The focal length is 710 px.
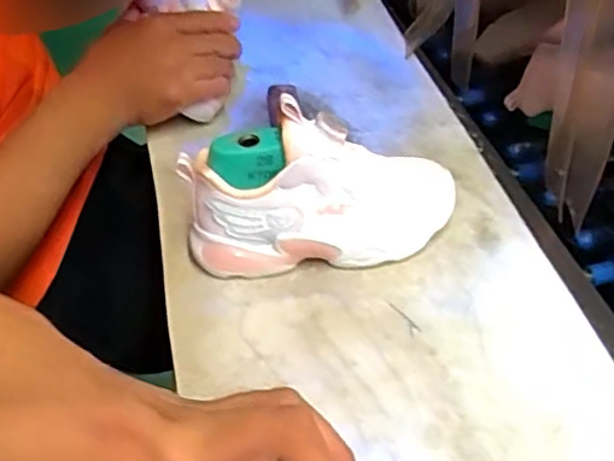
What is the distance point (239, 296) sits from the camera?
49.8 cm

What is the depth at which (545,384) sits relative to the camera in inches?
17.18

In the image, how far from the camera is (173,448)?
24.9 cm

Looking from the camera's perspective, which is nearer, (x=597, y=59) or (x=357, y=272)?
(x=357, y=272)

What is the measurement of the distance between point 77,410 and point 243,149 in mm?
263

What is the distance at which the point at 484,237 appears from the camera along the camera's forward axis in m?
0.539

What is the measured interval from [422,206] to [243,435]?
0.303 m

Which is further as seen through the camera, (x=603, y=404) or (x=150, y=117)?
(x=150, y=117)

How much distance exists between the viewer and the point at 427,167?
21.07 inches

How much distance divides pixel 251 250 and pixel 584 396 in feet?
0.770

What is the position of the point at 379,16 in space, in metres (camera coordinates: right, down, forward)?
(0.085, -0.252, 0.834)

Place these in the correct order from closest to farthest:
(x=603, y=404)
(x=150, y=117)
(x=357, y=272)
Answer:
(x=603, y=404), (x=357, y=272), (x=150, y=117)

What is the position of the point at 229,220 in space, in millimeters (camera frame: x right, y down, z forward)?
(-52, -7, 484)

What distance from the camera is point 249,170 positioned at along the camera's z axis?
1.582ft

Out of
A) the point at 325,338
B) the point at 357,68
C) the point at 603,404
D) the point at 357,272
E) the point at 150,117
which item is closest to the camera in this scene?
the point at 603,404

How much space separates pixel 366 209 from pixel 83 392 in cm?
28.6

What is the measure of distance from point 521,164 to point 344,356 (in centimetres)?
31.1

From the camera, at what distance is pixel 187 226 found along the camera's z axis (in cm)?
55.6

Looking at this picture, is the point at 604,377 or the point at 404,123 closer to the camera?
the point at 604,377

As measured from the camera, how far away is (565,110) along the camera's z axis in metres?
0.690

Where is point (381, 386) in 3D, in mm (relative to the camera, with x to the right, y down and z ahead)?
(46, 97, 440)

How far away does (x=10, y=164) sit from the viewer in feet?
1.923

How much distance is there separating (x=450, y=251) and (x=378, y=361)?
0.117 metres
